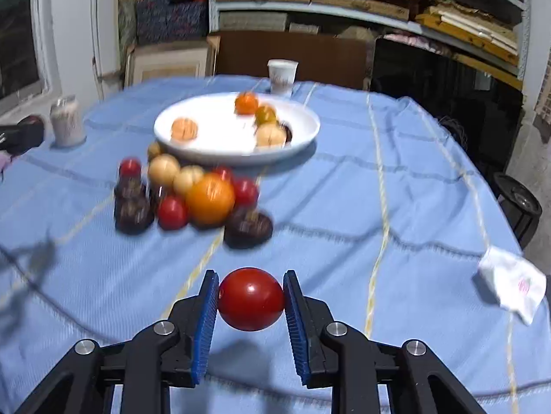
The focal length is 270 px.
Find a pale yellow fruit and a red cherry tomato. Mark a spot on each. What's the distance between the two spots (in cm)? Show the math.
Pale yellow fruit: at (190, 174), depth ≈ 27.8 cm
Red cherry tomato: at (250, 297), depth ≈ 10.8 cm
Offset in the image plane ≈ 9.9 cm
Depth offset = 27.8 - 10.8 = 17.0 cm
Distance = √(offset in the image plane² + depth offset²) = √(9.9² + 17.0²) = 19.7 cm
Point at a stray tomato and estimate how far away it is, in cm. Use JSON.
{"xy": [246, 190], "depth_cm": 27.0}
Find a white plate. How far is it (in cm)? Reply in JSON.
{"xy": [224, 138], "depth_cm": 39.9}
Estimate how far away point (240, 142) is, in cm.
38.8
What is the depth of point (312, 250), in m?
0.24
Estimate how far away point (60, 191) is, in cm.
30.5
